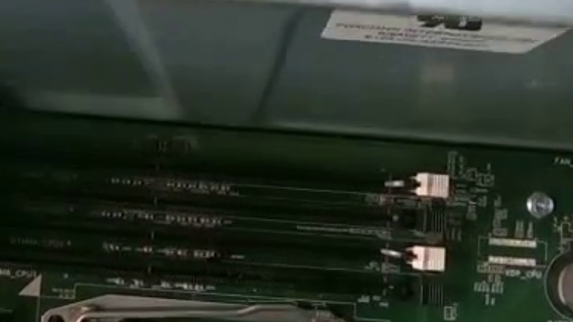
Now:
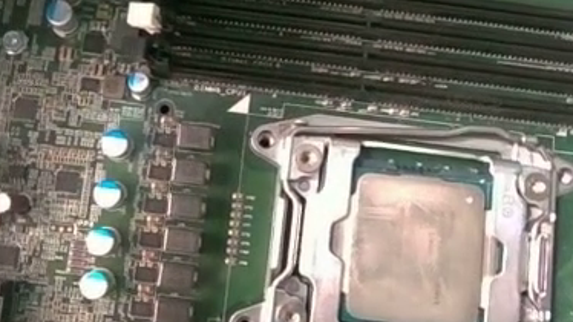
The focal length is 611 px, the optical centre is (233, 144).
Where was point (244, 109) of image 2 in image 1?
[35, 291]
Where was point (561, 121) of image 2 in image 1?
[362, 288]
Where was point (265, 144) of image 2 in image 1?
out of view
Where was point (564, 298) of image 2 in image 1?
out of view
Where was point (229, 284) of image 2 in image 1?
out of view
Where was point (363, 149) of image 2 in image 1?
out of view
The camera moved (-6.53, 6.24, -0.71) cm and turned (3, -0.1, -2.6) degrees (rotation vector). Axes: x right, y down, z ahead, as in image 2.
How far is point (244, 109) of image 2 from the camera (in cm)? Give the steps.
Same point in image 1: (35, 291)
Lens distortion: small
Without the rotation = (35, 291) rotated by (-3, 0.1, 2.6) degrees = (26, 316)
Parallax in x = 26 − 244 = -218 px
Pixels from centre = 26 − 233 = -207 px
Depth = (focal length × move right − pixels from centre × move ahead) ÷ parallax = (611 × (-6.53) − (-207) × (-0.71)) ÷ (-218) = (-3989.83 − 146.97) ÷ (-218) = -4136.8 ÷ (-218) = 19.0 cm
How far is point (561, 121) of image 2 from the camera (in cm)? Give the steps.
Same point in image 1: (362, 288)
Lens distortion: small
Without the rotation = (362, 288) rotated by (-3, 0.1, 2.6) degrees = (357, 328)
Parallax in y = 328 − 121 = 207 px
Pixels from centre = 328 − 144 = 184 px
Depth = (focal length × move down − pixels from centre × move ahead) ÷ parallax = (611 × 6.24 − 184 × (-0.71)) ÷ 207 = (3812.64 − (-130.64)) ÷ 207 = 3943.28 ÷ 207 = 19.0 cm
